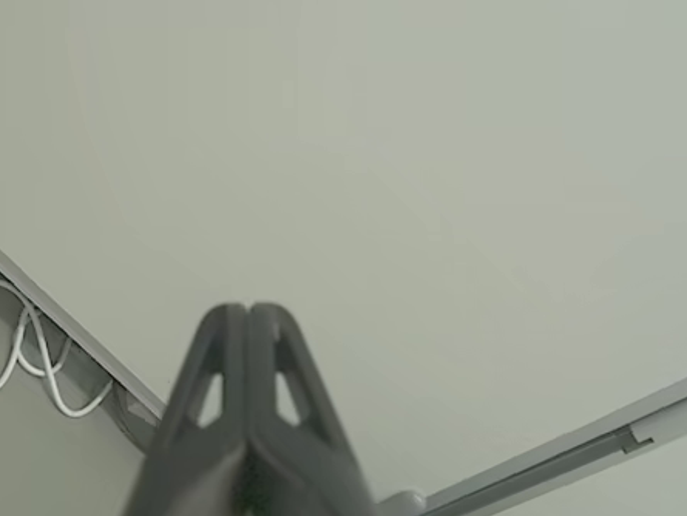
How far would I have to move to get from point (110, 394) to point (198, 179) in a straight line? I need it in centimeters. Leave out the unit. 34.3
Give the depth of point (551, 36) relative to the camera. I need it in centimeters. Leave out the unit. 67.2
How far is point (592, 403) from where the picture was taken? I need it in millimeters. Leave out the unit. 880
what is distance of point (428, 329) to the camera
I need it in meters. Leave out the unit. 0.824
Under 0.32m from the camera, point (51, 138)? No.
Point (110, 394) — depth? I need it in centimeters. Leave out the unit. 91.4
